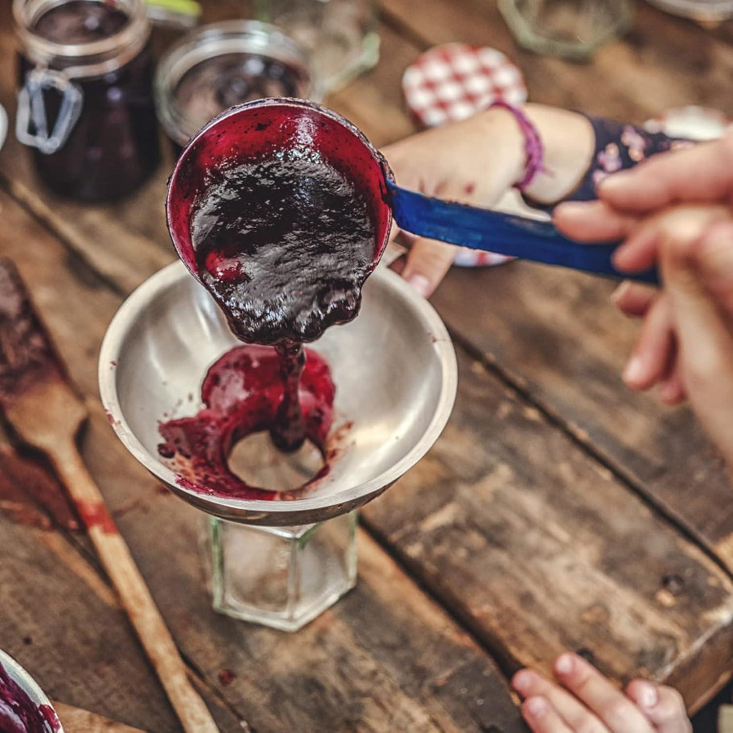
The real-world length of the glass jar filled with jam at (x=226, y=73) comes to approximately 3 inches.
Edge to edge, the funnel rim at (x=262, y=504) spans 6 inches.
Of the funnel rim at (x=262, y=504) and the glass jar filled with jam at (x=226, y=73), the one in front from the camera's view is the funnel rim.
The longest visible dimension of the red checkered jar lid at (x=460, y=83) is 3 inches.
